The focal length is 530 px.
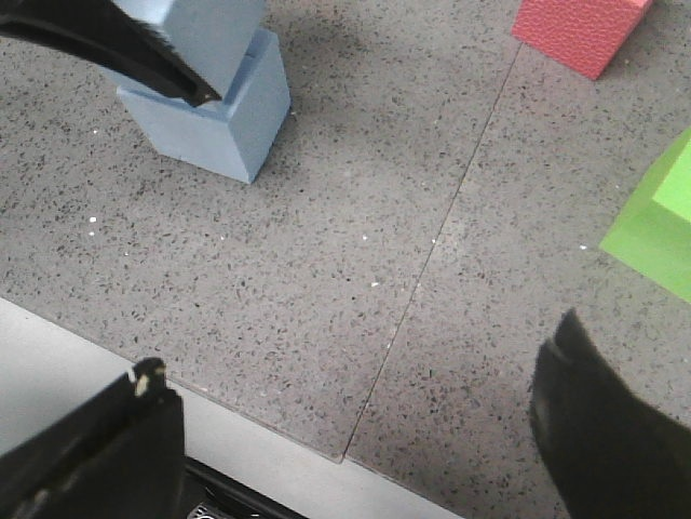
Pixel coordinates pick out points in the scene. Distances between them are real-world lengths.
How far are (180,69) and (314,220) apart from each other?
0.385 ft

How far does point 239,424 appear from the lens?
26.2 centimetres

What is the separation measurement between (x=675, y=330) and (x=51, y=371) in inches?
12.48

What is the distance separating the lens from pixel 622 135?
1.019 feet

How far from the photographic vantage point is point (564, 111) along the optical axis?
0.317 m

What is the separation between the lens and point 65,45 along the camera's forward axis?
0.188 meters

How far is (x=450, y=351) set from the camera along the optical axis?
27.0 cm

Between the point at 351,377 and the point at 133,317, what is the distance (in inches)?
4.70

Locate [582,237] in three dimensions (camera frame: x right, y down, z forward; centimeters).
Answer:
(13.0, -0.5, 28.9)

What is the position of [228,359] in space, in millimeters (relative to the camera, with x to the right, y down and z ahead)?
(-58, 57, 273)

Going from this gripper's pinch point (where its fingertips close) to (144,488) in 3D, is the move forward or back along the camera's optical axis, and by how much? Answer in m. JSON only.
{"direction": "back", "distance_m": 0.018}

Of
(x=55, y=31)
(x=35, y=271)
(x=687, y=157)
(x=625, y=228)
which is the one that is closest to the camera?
(x=55, y=31)

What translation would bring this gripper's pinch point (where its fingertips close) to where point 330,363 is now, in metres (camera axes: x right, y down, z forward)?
(-0.009, 0.027, 0.153)

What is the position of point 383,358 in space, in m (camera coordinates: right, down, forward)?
(0.021, 0.056, 0.270)

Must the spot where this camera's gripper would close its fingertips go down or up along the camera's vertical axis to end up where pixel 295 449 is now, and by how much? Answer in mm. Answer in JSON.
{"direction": "down", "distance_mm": 65}

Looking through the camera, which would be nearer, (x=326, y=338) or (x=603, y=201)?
(x=326, y=338)

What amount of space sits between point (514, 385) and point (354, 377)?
7.9 cm

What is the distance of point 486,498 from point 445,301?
0.094 meters

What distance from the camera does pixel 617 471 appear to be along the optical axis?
0.083 meters

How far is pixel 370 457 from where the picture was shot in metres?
0.254

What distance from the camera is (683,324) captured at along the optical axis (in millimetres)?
271

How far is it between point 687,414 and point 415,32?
0.261 m

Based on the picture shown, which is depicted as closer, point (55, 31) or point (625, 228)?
point (55, 31)

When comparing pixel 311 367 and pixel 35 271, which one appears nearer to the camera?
pixel 311 367

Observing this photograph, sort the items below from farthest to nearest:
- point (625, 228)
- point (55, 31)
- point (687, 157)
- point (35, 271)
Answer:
point (35, 271) → point (625, 228) → point (687, 157) → point (55, 31)

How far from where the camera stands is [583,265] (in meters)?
0.284

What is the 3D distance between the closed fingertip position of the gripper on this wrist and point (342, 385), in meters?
0.154
